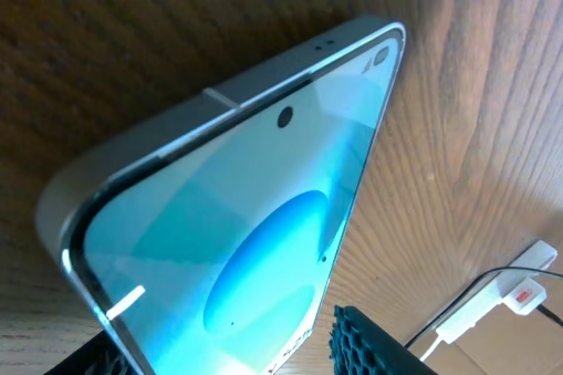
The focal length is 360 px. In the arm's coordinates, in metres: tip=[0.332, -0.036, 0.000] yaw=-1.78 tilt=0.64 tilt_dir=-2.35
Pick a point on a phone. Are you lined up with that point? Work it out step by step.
Phone: pixel (193, 216)
Spot straight below the gripper: (234, 326)
Error right in the image ≈ -0.009 m
Error up in the image ≈ 0.050 m
Image right, in the arm's axes = (cos(yaw), sin(yaw)) = (cos(-1.78), sin(-1.78)) = (-0.208, -0.978)
Image up, in the arm's axes = (-sin(yaw), cos(yaw)) = (0.978, -0.208)
Move = error right × image right + error up × image up = -0.009 × (-0.208, -0.978) + 0.050 × (0.978, -0.208) = (0.051, -0.002) m
Target = tip + move = (0.332, -0.036) + (0.051, -0.002) = (0.383, -0.038) m
Length of the move = √(0.051² + (-0.002)²) = 0.051 m
Lined up (within 0.02 m)? 0.051 ≥ 0.02, so no
